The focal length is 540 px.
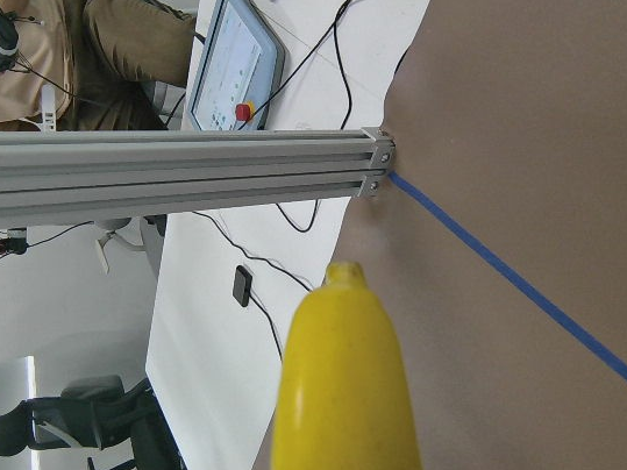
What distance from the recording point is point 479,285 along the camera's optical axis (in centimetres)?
48.0

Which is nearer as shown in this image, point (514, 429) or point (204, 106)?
point (514, 429)

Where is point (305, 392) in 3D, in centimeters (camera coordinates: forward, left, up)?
(13.6, 0.2, -4.0)

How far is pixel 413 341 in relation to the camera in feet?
1.816

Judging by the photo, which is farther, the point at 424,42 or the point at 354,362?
the point at 424,42

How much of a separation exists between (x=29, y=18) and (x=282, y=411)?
1.464m

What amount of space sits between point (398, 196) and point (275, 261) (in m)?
0.461

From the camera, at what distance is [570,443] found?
0.427 m

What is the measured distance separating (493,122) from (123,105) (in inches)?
47.60

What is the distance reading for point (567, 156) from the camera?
1.317ft

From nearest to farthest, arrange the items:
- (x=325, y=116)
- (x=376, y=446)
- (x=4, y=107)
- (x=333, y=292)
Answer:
(x=376, y=446) < (x=333, y=292) < (x=325, y=116) < (x=4, y=107)

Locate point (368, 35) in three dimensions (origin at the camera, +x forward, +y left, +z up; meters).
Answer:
(0.709, -0.072, 0.263)

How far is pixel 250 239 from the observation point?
103.2 centimetres

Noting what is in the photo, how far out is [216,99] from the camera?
1013 millimetres

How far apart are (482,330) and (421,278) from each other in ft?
0.261

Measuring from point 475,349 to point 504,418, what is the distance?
63mm

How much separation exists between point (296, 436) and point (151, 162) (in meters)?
0.315

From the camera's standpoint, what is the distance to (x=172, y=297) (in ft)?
4.648

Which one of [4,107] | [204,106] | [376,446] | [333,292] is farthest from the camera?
[4,107]

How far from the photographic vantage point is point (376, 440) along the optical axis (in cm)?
12.8

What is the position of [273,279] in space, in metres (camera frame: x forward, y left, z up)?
(0.981, 0.073, -0.082)

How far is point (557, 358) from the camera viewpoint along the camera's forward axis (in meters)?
0.427
